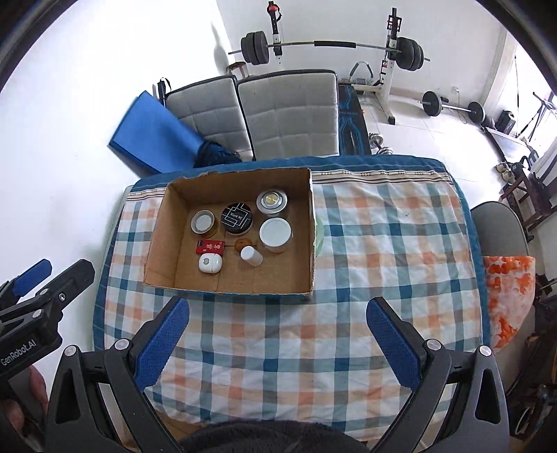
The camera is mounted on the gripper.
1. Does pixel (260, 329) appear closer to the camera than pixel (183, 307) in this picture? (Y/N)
N
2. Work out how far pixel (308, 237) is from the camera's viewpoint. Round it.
The camera is 0.47 m from pixel (308, 237).
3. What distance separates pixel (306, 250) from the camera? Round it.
The depth is 0.46 m.
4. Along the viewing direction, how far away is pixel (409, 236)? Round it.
Approximately 0.43 m.
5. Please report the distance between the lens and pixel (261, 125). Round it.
Close to 0.82 m.
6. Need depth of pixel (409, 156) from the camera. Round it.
0.50 m.
